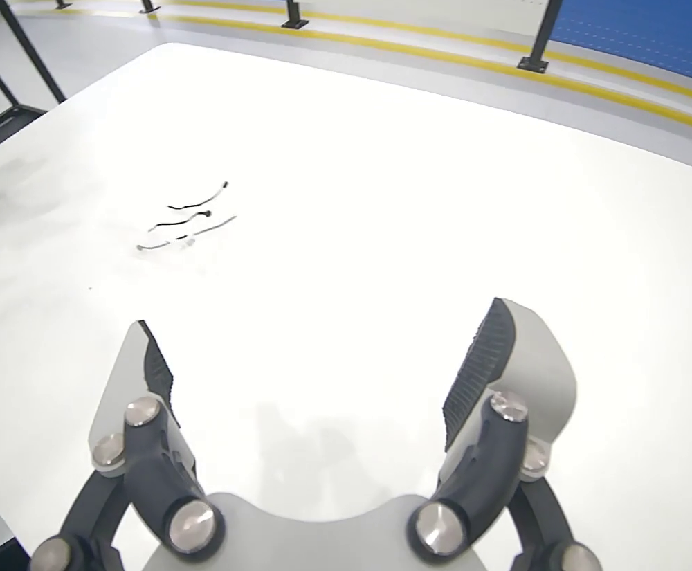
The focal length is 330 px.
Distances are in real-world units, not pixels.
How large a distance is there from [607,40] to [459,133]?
77.70 inches

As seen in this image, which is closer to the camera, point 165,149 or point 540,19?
point 165,149

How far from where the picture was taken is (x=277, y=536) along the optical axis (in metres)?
0.058

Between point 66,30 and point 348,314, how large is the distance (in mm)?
3602

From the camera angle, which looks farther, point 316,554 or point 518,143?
point 518,143

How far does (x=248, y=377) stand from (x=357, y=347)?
0.267 ft

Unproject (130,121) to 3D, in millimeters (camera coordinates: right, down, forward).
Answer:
(-300, -224, 435)

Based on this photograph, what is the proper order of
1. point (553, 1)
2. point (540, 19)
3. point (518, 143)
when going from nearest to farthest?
point (518, 143) < point (553, 1) < point (540, 19)

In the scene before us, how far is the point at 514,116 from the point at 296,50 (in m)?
2.060

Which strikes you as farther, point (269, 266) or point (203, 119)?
point (203, 119)

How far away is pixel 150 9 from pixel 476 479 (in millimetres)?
3637

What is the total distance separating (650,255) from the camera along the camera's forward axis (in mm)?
288

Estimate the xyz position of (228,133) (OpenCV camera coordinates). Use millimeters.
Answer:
(-150, -187, 408)

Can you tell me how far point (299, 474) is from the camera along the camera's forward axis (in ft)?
0.671

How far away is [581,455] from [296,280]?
0.750 ft

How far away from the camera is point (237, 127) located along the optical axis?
0.414 m

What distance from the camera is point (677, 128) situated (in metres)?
1.494

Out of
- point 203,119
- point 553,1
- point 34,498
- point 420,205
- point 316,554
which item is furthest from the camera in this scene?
point 553,1

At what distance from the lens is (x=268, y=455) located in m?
0.211

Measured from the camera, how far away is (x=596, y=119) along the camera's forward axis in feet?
4.996

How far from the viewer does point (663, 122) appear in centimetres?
151.4

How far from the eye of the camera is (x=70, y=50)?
208.2cm

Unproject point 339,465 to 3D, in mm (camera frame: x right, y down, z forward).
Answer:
(-6, 112, 207)
